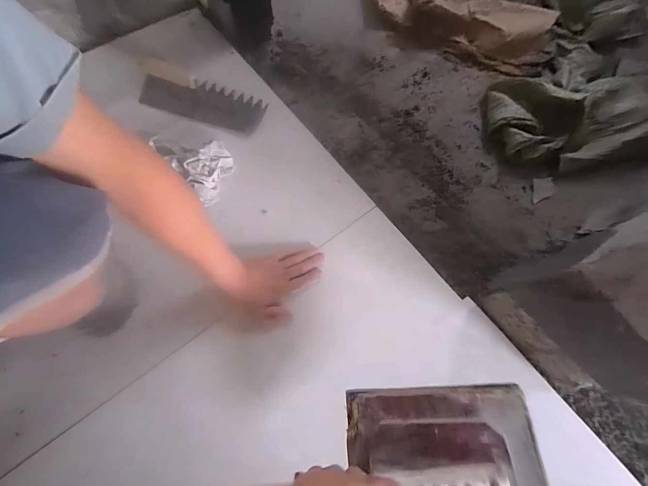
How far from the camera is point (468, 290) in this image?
0.578m

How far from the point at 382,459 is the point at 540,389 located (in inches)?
14.18

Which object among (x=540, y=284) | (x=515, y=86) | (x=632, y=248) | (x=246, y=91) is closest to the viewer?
(x=632, y=248)

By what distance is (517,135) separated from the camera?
28.60 inches

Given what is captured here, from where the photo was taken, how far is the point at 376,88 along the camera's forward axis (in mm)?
810

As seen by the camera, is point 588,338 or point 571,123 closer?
point 588,338

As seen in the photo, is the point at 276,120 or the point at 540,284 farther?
the point at 276,120

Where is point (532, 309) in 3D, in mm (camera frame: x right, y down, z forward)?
(323, 103, 463)

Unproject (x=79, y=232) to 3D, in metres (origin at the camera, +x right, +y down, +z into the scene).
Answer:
(-0.180, -0.008, 0.219)

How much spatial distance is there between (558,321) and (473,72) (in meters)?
0.758

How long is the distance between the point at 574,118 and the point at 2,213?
3.193ft

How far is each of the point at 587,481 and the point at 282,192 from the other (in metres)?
0.731

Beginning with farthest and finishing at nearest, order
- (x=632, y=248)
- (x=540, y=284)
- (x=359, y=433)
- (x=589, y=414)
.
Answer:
(x=589, y=414), (x=540, y=284), (x=359, y=433), (x=632, y=248)

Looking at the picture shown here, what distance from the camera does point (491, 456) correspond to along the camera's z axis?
1.080 feet

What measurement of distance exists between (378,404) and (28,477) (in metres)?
0.546

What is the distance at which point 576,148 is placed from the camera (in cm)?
73.5

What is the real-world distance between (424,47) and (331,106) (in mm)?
373

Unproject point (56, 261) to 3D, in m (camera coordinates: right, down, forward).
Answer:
(-0.181, 0.012, 0.201)

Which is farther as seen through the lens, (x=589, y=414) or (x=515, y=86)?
(x=515, y=86)

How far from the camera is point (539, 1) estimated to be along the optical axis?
2.929 feet

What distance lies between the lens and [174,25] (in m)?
0.741

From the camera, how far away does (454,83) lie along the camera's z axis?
84.5 cm

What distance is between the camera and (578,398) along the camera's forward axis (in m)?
0.529
